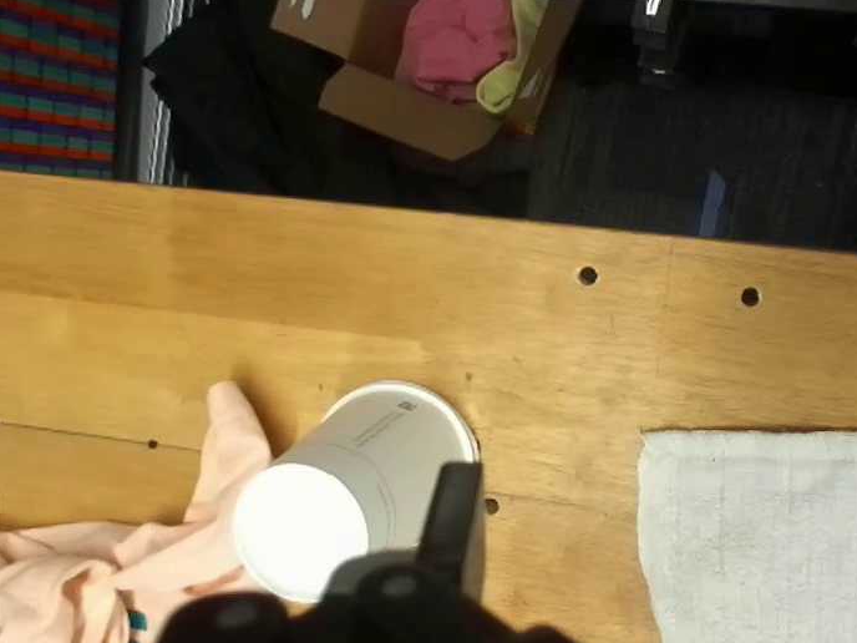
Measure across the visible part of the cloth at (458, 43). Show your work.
Physical size ≈ 14.8 cm
Endpoints: (404, 32), (512, 54)
Size in pixels = √((512 − 404)² + (54 − 32)²) = 110 px
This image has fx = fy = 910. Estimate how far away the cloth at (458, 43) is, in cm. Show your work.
Depth = focal length × physical size / size in pixels = 910 × 14.8 / 110 = 122.4 cm
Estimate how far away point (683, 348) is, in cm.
46.3
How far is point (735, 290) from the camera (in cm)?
45.3
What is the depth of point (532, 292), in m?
0.474
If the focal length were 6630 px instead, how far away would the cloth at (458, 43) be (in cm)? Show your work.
Depth = focal length × physical size / size in pixels = 6630 × 14.8 / 110 = 892.0 cm
